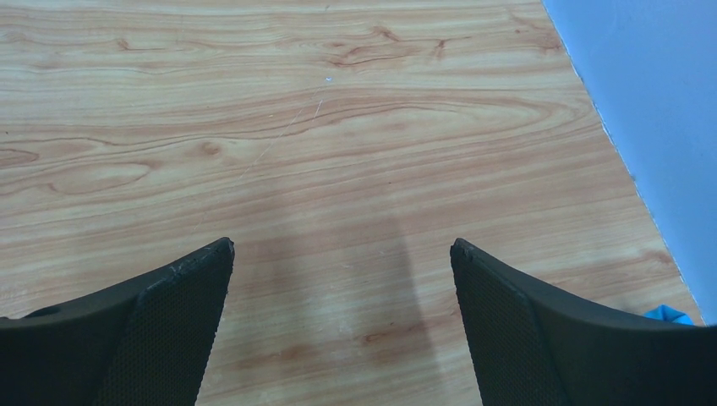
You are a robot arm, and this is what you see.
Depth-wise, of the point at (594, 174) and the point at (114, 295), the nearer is the point at (114, 295).
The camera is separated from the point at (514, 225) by 21.4 cm.
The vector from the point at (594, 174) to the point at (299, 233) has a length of 19.7 cm.
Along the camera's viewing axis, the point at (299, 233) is 18.8 cm out.
